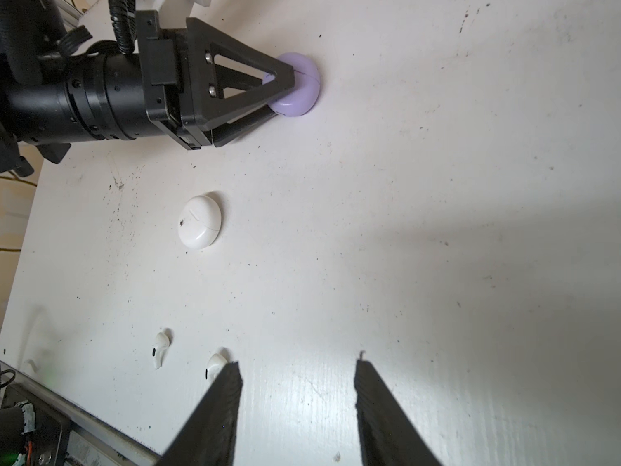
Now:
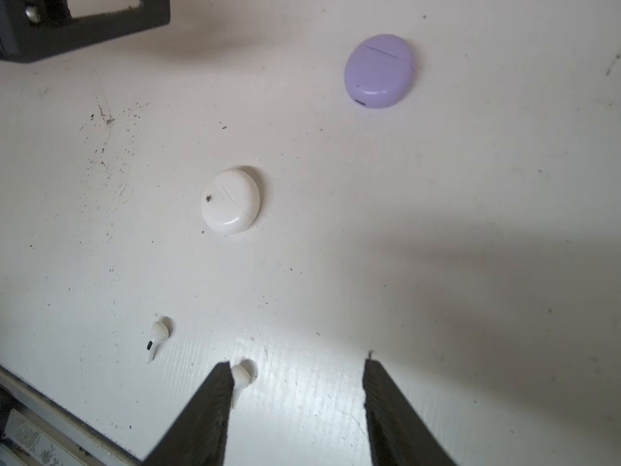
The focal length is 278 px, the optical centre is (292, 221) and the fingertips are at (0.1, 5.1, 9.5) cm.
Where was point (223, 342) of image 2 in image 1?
[207, 338]
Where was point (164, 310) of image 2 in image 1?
[165, 323]
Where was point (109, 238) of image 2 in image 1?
[126, 276]
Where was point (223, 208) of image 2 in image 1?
[192, 227]
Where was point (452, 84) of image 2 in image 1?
[349, 79]
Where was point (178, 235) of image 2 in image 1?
[170, 260]
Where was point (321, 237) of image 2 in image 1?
[267, 232]
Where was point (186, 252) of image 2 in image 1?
[176, 272]
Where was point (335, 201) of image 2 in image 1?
[274, 200]
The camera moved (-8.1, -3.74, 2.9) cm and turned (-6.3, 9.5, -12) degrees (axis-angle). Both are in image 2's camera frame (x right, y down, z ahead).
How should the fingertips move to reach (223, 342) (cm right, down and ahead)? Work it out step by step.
In image 1: (207, 338)
Lens distortion: small
With the camera's turn undone = (207, 338) rotated by (6.3, -9.5, 12) degrees = (137, 285)
Disparity in x = 137 - 223 = -86 px
Pixels from centre = 137 - 292 = -155 px
Depth = (focal length * move right - pixels from centre * move ahead) / disparity = (278 * (-8.1) - (-155) * 2.9) / (-86) = (-2251.8 - (-449.5)) / (-86) = -1802.3 / (-86) = 21.0 cm
Right of the camera: about -5.2 cm
Down from the camera: about 8.5 cm
Offset = (right, down, depth) - fingertips = (-5.2, 8.5, 21.0) - (0.1, 5.1, 9.5) = (-5.3, 3.4, 11.5) cm
If I closed now, would that point be between the fingertips? no
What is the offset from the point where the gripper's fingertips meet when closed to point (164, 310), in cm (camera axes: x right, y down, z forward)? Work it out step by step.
In image 1: (165, 323)
Lens distortion: small
With the camera's turn undone = (165, 323) rotated by (6.3, -9.5, 12) degrees = (92, 263)
Disparity in x = 92 - 164 = -72 px
Pixels from centre = 92 - 292 = -200 px
Depth = (focal length * move right - pixels from centre * move ahead) / disparity = (278 * (-8.1) - (-200) * 2.9) / (-72) = (-2251.8 - (-580)) / (-72) = -1671.8 / (-72) = 23.2 cm
Right of the camera: about -10.7 cm
Down from the camera: about 7.0 cm
Offset = (right, down, depth) - fingertips = (-10.7, 7.0, 23.2) - (0.1, 5.1, 9.5) = (-10.8, 1.9, 13.7) cm
If I closed now, would that point be between the fingertips? no
